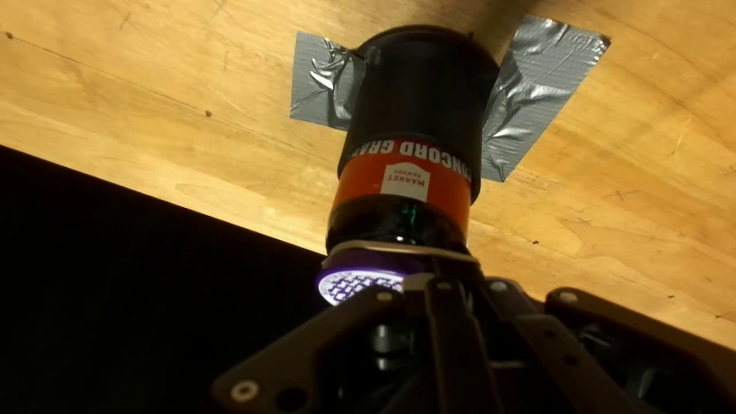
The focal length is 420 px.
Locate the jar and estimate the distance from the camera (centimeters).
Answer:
[368,178], 19.0 centimeters

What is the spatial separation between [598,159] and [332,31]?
0.636 ft

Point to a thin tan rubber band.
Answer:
(402, 248)

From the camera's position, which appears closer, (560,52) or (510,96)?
(560,52)

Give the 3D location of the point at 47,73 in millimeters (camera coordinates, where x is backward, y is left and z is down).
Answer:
(-303, 231, -98)

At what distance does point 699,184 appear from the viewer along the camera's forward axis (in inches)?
11.38

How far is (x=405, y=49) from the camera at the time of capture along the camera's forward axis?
0.230 metres

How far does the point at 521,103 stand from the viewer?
0.258 m

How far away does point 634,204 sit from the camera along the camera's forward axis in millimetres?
315

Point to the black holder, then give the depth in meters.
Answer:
(422, 91), 0.214 meters

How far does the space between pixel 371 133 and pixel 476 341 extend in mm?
135

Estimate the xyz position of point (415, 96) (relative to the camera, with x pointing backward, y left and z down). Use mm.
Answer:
(-212, -23, -57)

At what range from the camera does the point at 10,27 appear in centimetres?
27.6

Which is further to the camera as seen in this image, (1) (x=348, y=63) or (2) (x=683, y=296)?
(2) (x=683, y=296)

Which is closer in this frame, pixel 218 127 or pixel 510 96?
pixel 510 96

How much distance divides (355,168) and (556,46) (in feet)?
0.423

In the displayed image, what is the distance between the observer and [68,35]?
27.3cm

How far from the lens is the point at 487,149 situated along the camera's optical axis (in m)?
0.293

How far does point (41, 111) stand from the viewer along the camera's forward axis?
13.34 inches

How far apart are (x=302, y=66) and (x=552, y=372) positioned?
231mm
